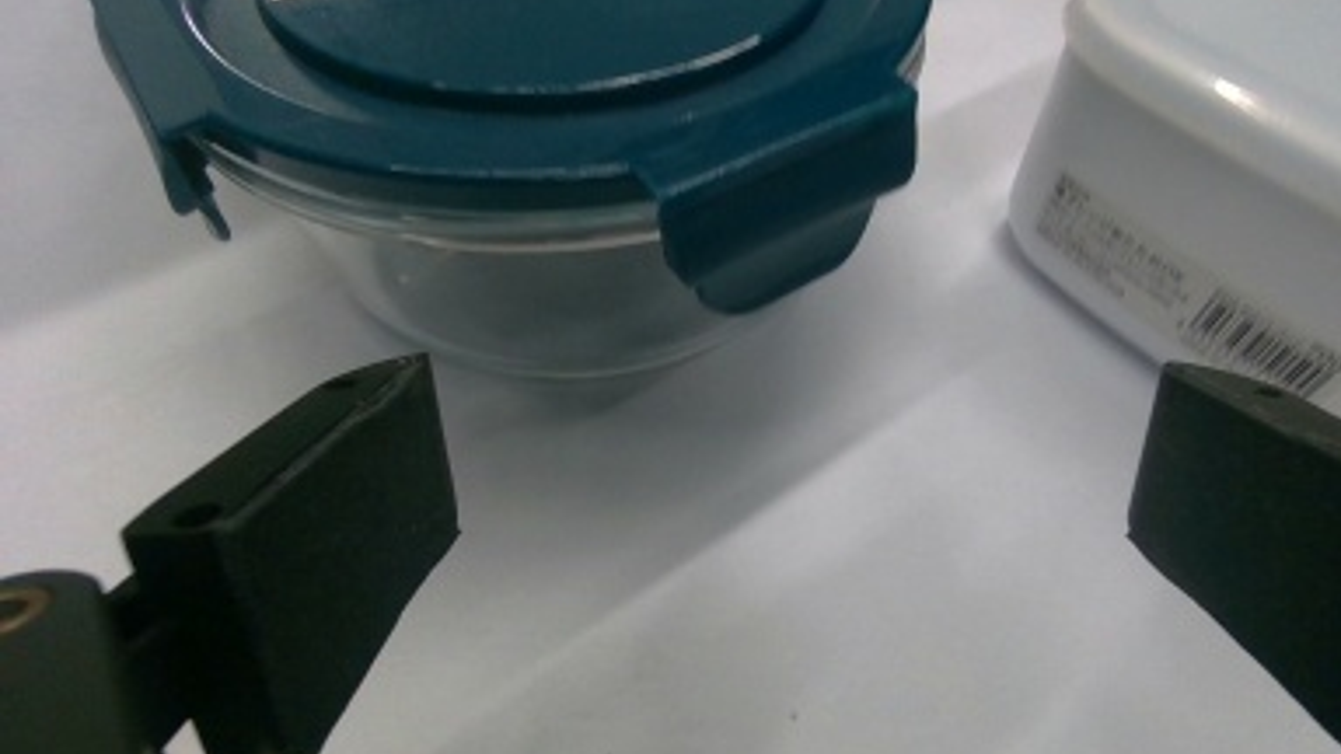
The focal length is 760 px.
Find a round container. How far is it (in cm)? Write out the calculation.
Pixel: (525, 148)
Opposite edges: (165, 183), (906, 183)
Apparent span = 906 − 165 = 741 px
Physical span ≈ 11.4 cm
Depth = focal length × physical span / apparent span = 760 × 11.4 / 741 = 11.7 cm
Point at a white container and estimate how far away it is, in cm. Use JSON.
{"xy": [1293, 148], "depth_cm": 13.4}
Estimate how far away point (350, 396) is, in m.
0.081
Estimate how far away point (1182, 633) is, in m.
0.141
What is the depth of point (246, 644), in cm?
6.3
